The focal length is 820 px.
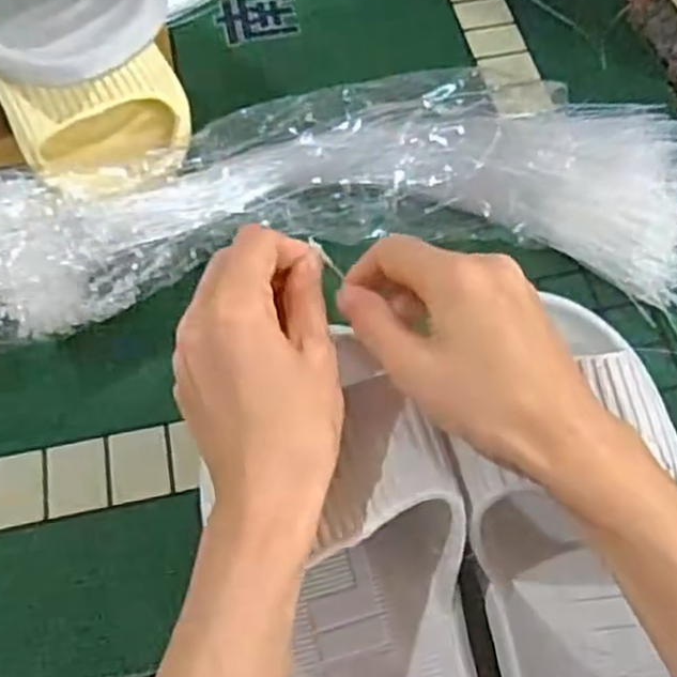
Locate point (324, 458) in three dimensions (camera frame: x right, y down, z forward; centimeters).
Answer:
(-0.5, 4.8, 32.2)

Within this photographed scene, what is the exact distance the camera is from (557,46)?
56.4 cm

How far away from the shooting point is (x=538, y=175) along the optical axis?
0.456 meters

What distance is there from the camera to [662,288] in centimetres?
44.4

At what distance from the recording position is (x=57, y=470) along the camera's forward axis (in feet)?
1.394

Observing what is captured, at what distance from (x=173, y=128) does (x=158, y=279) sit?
0.401 ft

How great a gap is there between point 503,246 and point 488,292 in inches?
5.54

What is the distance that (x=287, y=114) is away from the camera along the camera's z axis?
492 millimetres

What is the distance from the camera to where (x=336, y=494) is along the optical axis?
1.134 ft

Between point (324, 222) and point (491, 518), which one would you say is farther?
point (324, 222)

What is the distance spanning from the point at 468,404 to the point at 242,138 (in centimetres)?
25.0

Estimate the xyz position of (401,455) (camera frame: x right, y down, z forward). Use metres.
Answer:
(0.028, 0.050, 0.346)

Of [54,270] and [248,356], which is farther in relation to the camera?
[54,270]

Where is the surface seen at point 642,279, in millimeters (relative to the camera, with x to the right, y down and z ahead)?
(171, -32, 446)

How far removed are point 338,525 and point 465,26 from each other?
0.409 metres

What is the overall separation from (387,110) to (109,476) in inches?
9.80

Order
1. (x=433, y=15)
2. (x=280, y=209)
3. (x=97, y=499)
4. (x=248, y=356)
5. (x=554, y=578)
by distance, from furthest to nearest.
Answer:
(x=433, y=15) > (x=280, y=209) > (x=97, y=499) > (x=554, y=578) > (x=248, y=356)

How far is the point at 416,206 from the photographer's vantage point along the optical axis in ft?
1.506

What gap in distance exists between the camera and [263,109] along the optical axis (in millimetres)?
504

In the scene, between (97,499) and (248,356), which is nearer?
(248,356)

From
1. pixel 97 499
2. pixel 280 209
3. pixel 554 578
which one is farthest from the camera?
pixel 280 209

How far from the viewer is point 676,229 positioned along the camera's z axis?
447 mm
